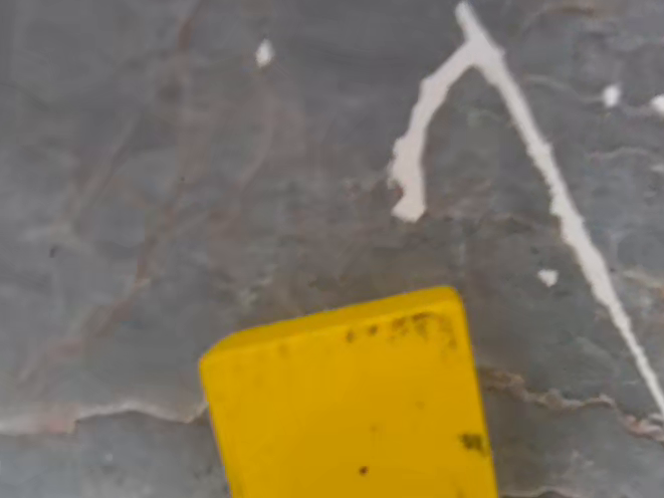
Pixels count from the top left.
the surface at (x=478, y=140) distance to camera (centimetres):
8.5
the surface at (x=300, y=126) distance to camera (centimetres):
8.8
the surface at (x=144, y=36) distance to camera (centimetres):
9.0
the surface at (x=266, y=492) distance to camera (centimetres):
7.7
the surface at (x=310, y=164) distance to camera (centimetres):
8.8
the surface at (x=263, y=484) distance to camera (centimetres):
7.7
